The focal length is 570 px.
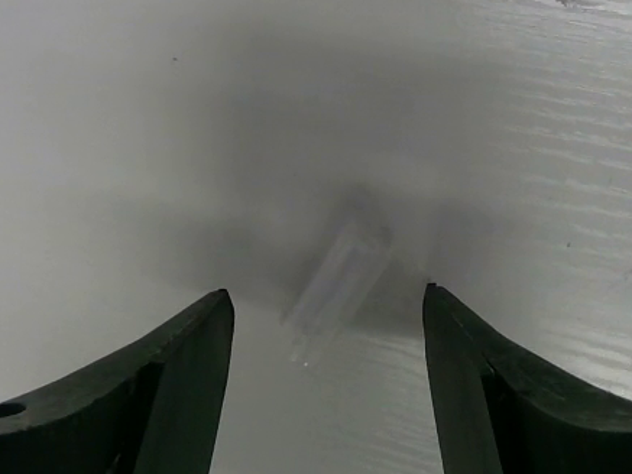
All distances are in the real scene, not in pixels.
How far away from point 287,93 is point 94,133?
0.058m

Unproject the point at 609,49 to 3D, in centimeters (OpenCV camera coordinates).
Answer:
(6.8, -4.3, 12.6)

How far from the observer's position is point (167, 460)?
3.86 inches

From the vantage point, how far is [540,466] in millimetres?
59

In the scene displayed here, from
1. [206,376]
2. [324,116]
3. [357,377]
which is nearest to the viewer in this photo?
[206,376]

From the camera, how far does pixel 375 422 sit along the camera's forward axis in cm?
17.3

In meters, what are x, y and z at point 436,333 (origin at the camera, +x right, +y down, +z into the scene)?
(0.027, 0.022, 0.130)

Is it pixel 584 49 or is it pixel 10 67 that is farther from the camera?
pixel 10 67

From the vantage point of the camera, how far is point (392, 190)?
0.149m

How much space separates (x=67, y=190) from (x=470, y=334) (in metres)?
0.127

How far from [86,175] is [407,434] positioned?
12.2 centimetres

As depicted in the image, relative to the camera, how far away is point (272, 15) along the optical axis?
142 millimetres

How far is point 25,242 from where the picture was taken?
7.17 inches

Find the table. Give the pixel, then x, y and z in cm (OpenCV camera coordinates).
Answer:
(605, 93), at (6.8, -3.4, 12.9)

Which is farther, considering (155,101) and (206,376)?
(155,101)

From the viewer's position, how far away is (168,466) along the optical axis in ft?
0.325

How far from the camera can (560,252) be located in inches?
5.65

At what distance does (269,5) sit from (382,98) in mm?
37
